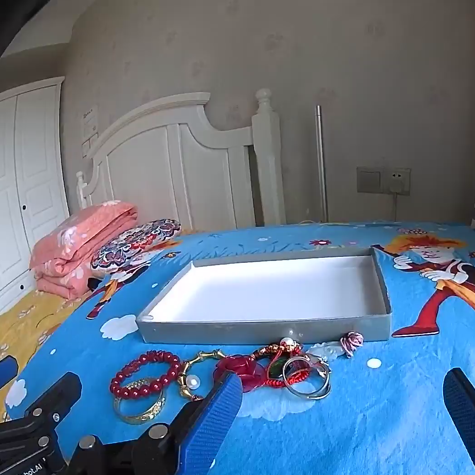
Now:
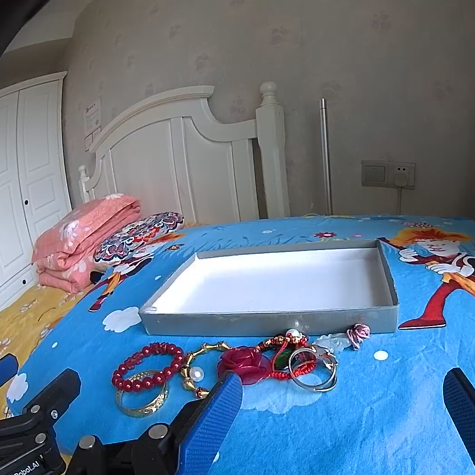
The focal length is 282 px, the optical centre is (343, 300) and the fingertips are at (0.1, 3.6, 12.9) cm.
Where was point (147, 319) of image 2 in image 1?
[144, 328]
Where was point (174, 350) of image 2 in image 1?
[170, 358]
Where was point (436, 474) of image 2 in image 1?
out of view
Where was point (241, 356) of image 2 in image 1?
[236, 364]
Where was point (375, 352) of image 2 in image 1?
[369, 360]
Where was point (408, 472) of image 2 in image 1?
out of view
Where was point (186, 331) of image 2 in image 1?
[183, 339]
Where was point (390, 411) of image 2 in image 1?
[383, 418]
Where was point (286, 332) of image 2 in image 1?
[280, 341]
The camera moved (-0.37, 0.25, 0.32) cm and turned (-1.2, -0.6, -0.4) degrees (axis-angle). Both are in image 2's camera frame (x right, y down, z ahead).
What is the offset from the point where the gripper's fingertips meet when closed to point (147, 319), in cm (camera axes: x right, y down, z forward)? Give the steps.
Same point in image 1: (144, 328)
Lens distortion: too large to triangulate
Depth: about 26.5 cm
Right of the camera: about -22.4 cm
Down from the camera: about 2.3 cm
Offset = (right, down, depth) - fingertips = (-22.4, 2.3, 26.5) - (0.1, 3.6, 12.9) = (-22.5, -1.3, 13.6) cm
Between the fingers? no
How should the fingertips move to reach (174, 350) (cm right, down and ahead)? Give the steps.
Same point in image 1: (170, 358)
Lens distortion: too large to triangulate
Depth: about 24.6 cm
Right of the camera: about -17.3 cm
Down from the camera: about 5.2 cm
Offset = (right, down, depth) - fingertips = (-17.3, 5.2, 24.6) - (0.1, 3.6, 12.9) = (-17.4, 1.6, 11.7) cm
Between the fingers? no
